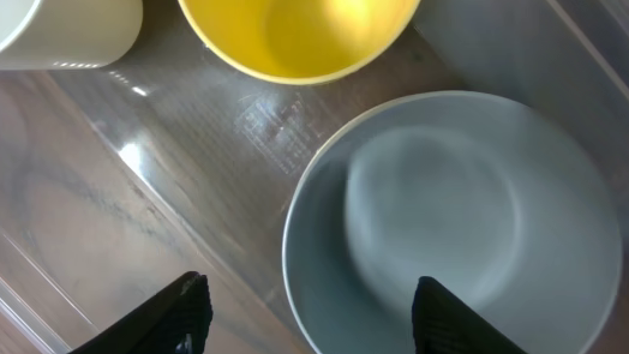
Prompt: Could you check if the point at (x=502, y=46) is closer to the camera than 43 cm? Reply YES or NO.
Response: YES

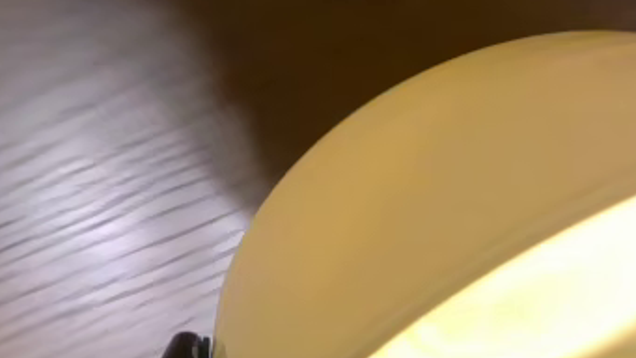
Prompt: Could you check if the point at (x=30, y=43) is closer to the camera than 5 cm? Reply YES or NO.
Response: NO

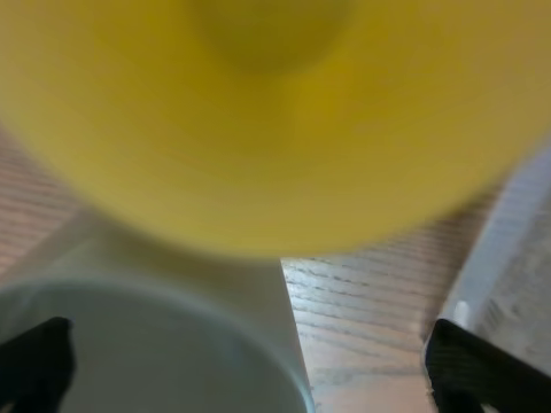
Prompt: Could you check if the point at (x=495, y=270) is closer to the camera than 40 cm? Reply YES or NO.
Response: YES

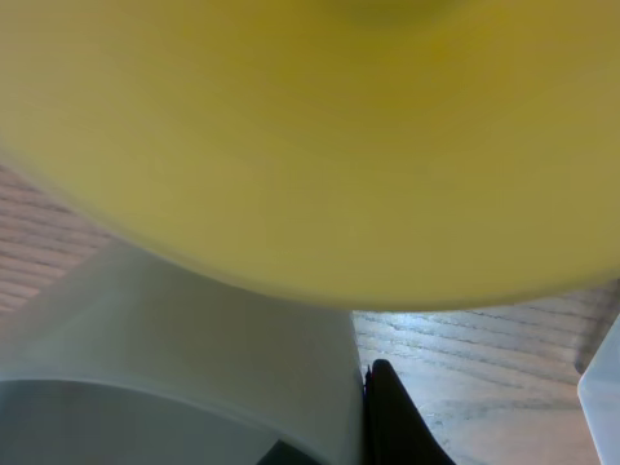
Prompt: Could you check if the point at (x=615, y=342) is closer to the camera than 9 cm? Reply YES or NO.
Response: NO

